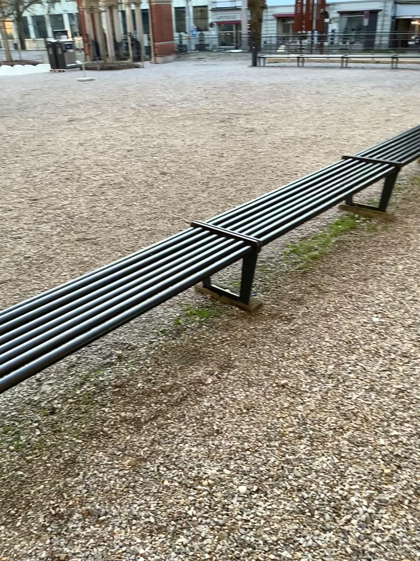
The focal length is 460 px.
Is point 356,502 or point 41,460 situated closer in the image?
point 356,502

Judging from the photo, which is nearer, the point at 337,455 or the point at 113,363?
the point at 337,455

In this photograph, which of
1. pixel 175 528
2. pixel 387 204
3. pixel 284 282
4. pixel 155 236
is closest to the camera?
pixel 175 528

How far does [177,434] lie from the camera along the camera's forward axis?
2031 millimetres

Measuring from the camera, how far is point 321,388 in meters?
2.26

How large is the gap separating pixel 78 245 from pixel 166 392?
2077 mm

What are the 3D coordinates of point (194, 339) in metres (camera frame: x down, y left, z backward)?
(0.38, 0.08, -2.67)

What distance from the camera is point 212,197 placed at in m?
4.77

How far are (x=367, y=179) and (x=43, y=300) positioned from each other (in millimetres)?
3023

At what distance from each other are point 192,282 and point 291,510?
1.17m

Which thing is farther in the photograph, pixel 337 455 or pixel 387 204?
pixel 387 204

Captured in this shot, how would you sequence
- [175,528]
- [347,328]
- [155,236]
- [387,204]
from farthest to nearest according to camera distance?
[387,204], [155,236], [347,328], [175,528]

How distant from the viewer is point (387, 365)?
2.37 meters

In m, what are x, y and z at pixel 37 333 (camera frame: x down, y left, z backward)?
(0.24, 0.72, -1.93)

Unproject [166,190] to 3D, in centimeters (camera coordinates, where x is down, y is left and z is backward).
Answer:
(-89, 46, -495)

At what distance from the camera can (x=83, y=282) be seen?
2377 millimetres

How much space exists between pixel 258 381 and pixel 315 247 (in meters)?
1.66

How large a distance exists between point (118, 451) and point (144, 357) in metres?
0.64

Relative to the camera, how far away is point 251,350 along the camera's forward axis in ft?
8.40

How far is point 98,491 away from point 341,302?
1.84m

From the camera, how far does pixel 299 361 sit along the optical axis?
2.45 metres

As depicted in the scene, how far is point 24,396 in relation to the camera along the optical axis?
2299 millimetres

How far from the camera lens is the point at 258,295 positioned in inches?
121
